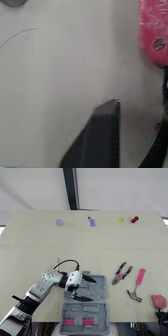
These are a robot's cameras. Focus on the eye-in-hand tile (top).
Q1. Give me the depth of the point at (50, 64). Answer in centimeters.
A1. About 11.9 centimeters

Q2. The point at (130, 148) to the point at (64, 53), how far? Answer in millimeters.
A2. About 54 millimeters

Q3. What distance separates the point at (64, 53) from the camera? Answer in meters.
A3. About 0.118 meters

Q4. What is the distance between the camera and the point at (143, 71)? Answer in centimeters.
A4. About 10.4 centimeters

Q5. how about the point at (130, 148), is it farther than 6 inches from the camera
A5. No

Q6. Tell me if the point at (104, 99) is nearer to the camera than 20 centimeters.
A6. Yes

